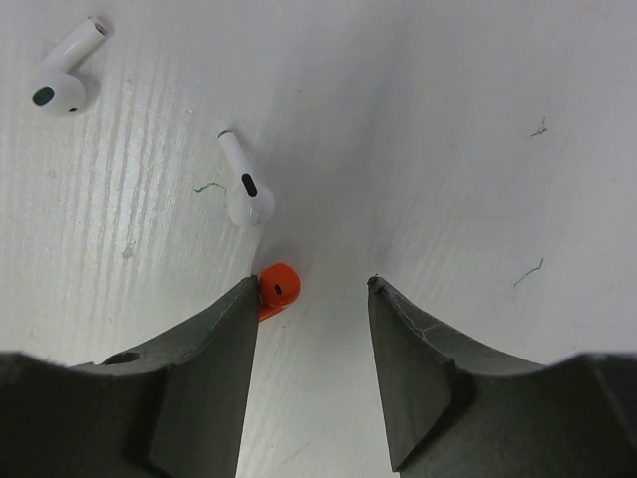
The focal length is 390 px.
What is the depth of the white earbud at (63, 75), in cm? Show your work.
Real size: about 2.8 cm
Endpoints: (51, 114), (81, 23)
Size in the image = sqrt((81 - 51)^2 + (114 - 23)^2) = 96 px
Distance = focal length * real size / size in the image = 390 * 2.8 / 96 = 11.4 cm
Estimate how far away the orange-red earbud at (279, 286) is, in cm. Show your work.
Real size: about 1.9 cm
Endpoints: (279, 263), (279, 311)
Size in the image = 311 - 263 = 48 px
Distance = focal length * real size / size in the image = 390 * 1.9 / 48 = 15.4 cm
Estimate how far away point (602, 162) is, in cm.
15.3
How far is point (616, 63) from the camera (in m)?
0.141
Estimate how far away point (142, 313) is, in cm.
15.1
